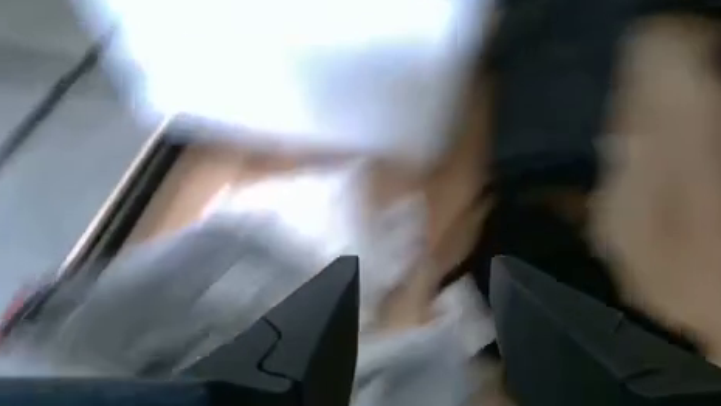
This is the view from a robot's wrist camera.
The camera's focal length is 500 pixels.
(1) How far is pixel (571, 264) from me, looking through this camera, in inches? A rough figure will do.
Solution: I'd say 14 in.
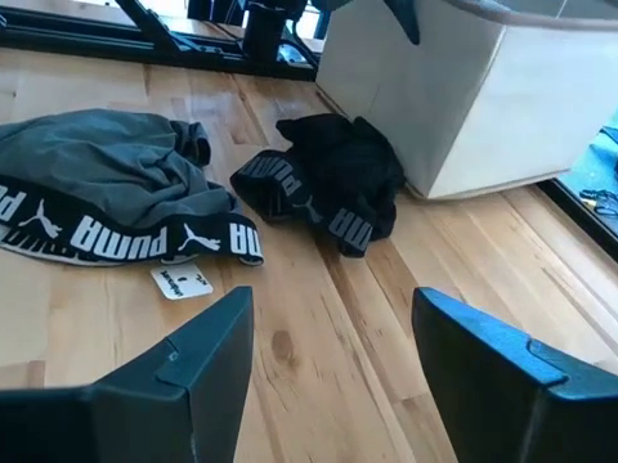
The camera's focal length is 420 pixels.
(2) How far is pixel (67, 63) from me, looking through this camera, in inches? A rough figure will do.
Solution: I'd say 20 in.
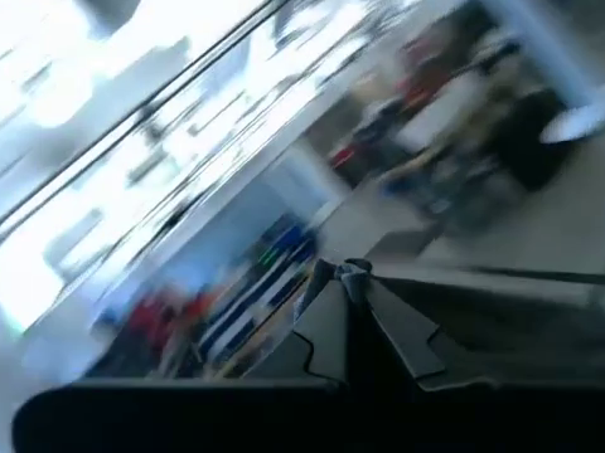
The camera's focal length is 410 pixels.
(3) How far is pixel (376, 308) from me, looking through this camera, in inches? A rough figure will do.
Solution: I'd say 3 in.
